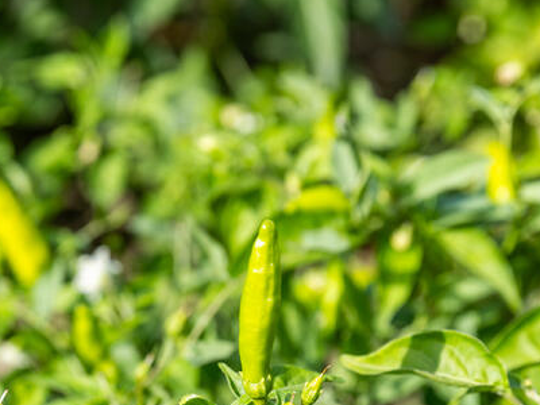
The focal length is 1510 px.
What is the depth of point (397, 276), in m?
0.483
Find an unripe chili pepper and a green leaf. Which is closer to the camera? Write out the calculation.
Unripe chili pepper: pixel (259, 311), depth ≈ 36.2 cm
Green leaf: pixel (435, 359), depth ≈ 40.0 cm
Comparison: 36.2 < 40.0
Closer to the camera: unripe chili pepper
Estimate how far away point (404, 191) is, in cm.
49.4
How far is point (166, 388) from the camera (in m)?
0.462
